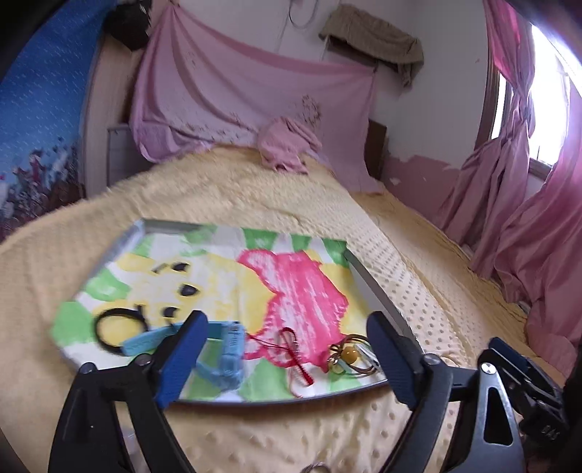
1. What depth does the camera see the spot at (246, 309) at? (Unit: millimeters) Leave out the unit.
244
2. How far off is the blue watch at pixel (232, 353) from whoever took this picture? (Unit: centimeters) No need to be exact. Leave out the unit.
15
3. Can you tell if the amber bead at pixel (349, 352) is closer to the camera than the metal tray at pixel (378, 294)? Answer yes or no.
yes
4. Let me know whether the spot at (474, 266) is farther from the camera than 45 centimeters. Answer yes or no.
yes
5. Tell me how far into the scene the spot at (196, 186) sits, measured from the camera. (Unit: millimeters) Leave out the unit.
546
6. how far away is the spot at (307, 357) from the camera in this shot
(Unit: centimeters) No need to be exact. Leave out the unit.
21
